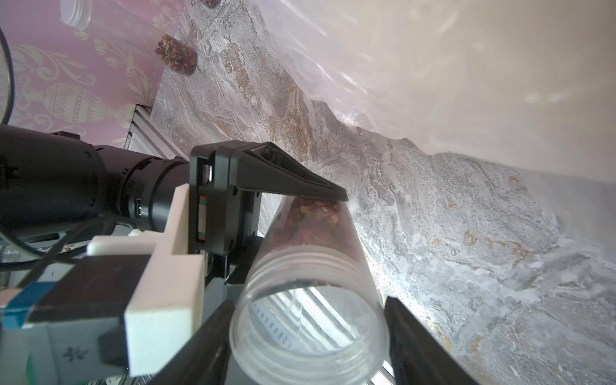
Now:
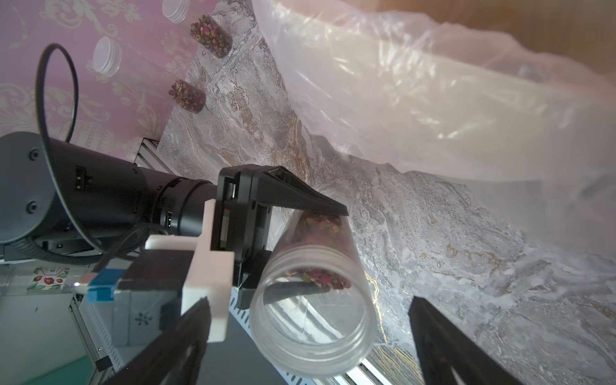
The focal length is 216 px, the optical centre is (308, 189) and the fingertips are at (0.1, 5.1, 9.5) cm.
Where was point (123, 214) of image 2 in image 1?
[72, 207]
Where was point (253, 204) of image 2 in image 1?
[234, 189]
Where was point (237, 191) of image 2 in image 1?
[214, 174]
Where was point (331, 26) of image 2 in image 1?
out of view
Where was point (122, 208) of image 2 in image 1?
[70, 200]
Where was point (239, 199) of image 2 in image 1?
[216, 184]
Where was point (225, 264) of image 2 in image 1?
[189, 273]
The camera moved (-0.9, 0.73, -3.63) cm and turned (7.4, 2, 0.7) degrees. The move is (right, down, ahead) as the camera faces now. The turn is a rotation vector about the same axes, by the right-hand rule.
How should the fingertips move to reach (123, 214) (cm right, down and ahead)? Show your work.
In image 1: (72, 207)
Lens distortion: small
Without the rotation = (72, 207) rotated by (-7.4, -2, -0.7) degrees = (50, 240)
Shift in x = 50 - 123 = -73 px
Pixels from centre = 50 - 308 = -258 px
Depth = (focal length * move right - pixels from centre * move ahead) / shift = (216 * (-0.9) - (-258) * (-3.63)) / (-73) = (-194.4 - 936.54) / (-73) = -1130.94 / (-73) = 15.5 cm
Right of the camera = (x - centre x) * depth / focal length = (123 - 308) * 15.5 / 216 = -13.3 cm
Down from the camera = (y - centre y) * depth / focal length = (214 - 189) * 15.5 / 216 = 1.8 cm
From the fingertips = (right, down, depth) - fingertips = (-13.3, 1.8, 15.5) - (0.1, 5.1, 9.5) = (-13.4, -3.3, 6.0) cm
Between the fingers? no
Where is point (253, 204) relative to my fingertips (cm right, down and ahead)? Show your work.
In image 1: (234, 189)
Lens distortion: small
Without the rotation = (234, 189) rotated by (-7.4, -2, -0.7) degrees = (225, 218)
Shift in x = 225 - 253 = -28 px
Pixels from centre = 225 - 308 = -83 px
Depth = (focal length * move right - pixels from centre * move ahead) / shift = (216 * (-0.9) - (-83) * (-3.63)) / (-28) = (-194.4 - 301.29) / (-28) = -495.69 / (-28) = 17.7 cm
Right of the camera = (x - centre x) * depth / focal length = (253 - 308) * 17.7 / 216 = -4.5 cm
Down from the camera = (y - centre y) * depth / focal length = (204 - 189) * 17.7 / 216 = 1.2 cm
From the fingertips = (right, down, depth) - fingertips = (-4.5, 1.2, 17.7) - (0.1, 5.1, 9.5) = (-4.6, -3.9, 8.2) cm
Between the fingers? no
